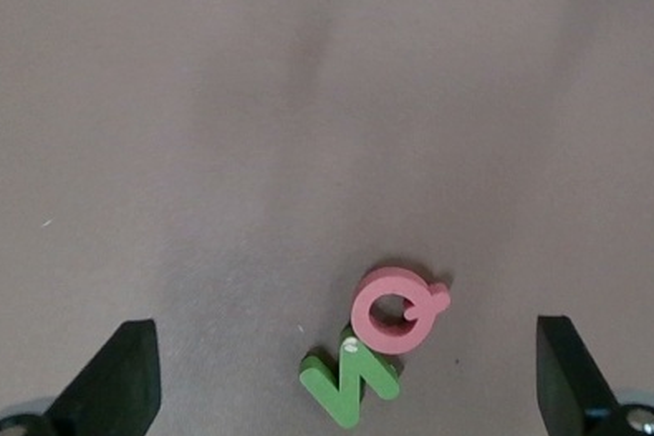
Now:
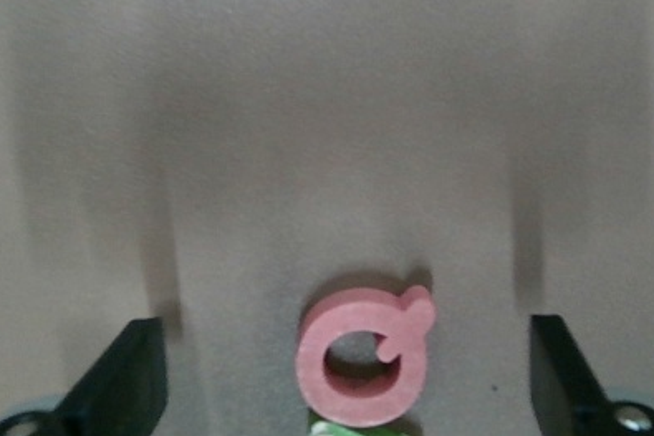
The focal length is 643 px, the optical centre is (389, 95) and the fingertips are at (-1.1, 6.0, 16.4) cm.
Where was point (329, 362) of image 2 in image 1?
[373, 306]
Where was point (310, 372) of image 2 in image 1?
[361, 307]
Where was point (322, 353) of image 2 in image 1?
[372, 300]
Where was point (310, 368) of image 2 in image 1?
[362, 305]
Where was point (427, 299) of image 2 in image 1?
[447, 292]
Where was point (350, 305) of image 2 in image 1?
[399, 278]
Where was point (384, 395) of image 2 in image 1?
[397, 338]
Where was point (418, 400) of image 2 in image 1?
[413, 349]
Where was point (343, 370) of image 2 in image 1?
[376, 314]
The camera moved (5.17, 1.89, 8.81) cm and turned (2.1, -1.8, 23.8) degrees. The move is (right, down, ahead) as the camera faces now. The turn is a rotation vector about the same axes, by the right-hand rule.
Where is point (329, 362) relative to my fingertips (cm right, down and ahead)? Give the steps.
Same point in image 1: (373, 306)
Lens distortion: small
Corrected for the turn = (373, 306) rotated by (-2.1, 1.8, -23.8) degrees = (485, 316)
Parallax in x = 485 - 329 = 156 px
Pixels from centre = 485 - 389 = 96 px
Depth = (focal length * move right - pixels from centre * move ahead) / parallax = (643 * 5.17 - 96 * 8.81) / 156 = (3324.31 - 845.76) / 156 = 2478.55 / 156 = 15.9 cm
Right of the camera = (x - centre x) * depth / focal length = (329 - 389) * 15.9 / 643 = -1.5 cm
Down from the camera = (y - centre y) * depth / focal length = (362 - 95) * 15.9 / 643 = 6.6 cm
Offset = (right, down, depth) - fingertips = (-1.5, 6.6, 15.9) - (-1.1, 6.0, 16.4) = (-0.4, 0.6, -0.5) cm
If I closed now, would that point be between the fingertips? yes
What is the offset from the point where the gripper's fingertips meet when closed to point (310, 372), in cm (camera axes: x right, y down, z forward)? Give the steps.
Same point in image 1: (361, 307)
Lens distortion: small
Corrected for the turn = (361, 307) rotated by (-2.1, 1.8, -23.8) degrees = (474, 322)
Parallax in x = 474 - 310 = 164 px
Pixels from centre = 474 - 389 = 85 px
Depth = (focal length * move right - pixels from centre * move ahead) / parallax = (643 * 5.17 - 85 * 8.81) / 164 = (3324.31 - 748.85) / 164 = 2575.46 / 164 = 15.7 cm
Right of the camera = (x - centre x) * depth / focal length = (310 - 389) * 15.7 / 643 = -1.9 cm
Down from the camera = (y - centre y) * depth / focal length = (372 - 95) * 15.7 / 643 = 6.8 cm
Offset = (right, down, depth) - fingertips = (-1.9, 6.8, 15.7) - (-1.1, 6.0, 16.4) = (-0.8, 0.8, -0.7) cm
If I closed now, would that point be between the fingertips? yes
